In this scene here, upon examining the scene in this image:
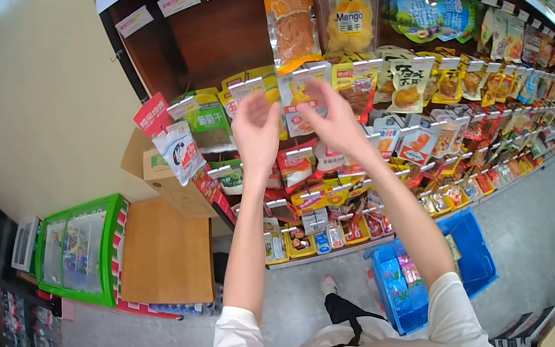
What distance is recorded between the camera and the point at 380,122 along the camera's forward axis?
2.598 ft

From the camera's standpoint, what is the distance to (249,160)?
0.336 m

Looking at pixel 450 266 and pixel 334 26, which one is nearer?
pixel 450 266

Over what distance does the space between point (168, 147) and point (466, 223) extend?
1.289m

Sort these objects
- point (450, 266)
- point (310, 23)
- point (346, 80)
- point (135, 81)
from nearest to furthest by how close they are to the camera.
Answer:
point (450, 266), point (135, 81), point (310, 23), point (346, 80)

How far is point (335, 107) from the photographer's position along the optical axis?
1.087ft

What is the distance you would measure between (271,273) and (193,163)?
1.143 meters

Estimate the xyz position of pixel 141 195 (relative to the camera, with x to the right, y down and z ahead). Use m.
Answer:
(-0.811, 0.130, 1.167)

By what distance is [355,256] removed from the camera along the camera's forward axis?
146.4cm

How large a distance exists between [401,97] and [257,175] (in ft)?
1.838

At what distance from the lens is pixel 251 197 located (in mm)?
337

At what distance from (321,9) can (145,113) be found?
0.506 meters

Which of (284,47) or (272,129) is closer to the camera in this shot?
(272,129)

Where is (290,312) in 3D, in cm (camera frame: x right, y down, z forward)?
(7.0, 88.9, 125.0)

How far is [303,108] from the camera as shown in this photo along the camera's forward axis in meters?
0.354

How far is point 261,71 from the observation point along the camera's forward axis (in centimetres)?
65.6

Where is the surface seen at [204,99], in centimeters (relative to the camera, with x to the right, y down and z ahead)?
(-20.7, -20.5, 58.4)

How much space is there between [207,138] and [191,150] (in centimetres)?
10.4

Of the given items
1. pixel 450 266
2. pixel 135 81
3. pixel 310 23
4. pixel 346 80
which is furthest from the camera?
pixel 346 80

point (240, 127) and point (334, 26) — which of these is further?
point (334, 26)

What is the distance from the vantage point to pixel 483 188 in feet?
4.039

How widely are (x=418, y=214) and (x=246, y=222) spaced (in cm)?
26.5

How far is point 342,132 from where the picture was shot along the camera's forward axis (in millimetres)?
324
